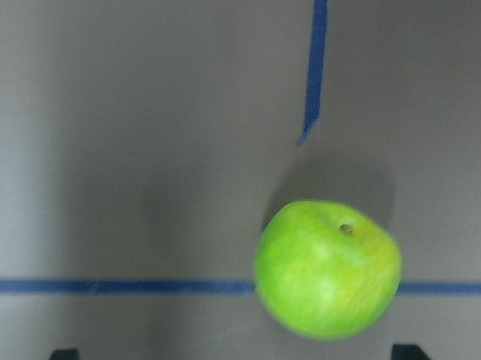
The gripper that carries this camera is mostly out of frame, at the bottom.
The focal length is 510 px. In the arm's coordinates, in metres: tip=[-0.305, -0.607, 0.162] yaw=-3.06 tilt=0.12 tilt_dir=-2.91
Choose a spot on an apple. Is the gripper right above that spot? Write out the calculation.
Apple: pixel (327, 262)
Going straight down, the gripper lands at: (181, 239)
Offset right in the image ≈ 0.073 m
Offset up in the image ≈ -0.001 m
Image right, in the arm's axes = (cos(yaw), sin(yaw)) = (cos(-3.06), sin(-3.06)) = (-0.997, -0.082)
Image up, in the arm's axes = (-sin(yaw), cos(yaw)) = (0.082, -0.997)
Move = offset right · image right + offset up · image up = 0.073 · (-0.997, -0.082) + (-0.001) · (0.082, -0.997) = (-0.073, -0.005) m
Target = tip + move = (-0.305, -0.607) + (-0.073, -0.005) = (-0.378, -0.612) m
Length of the move = √((-0.073)² + (-0.005)²) = 0.073 m
Lined up (within 0.02 m)? 0.073 ≥ 0.02, so no
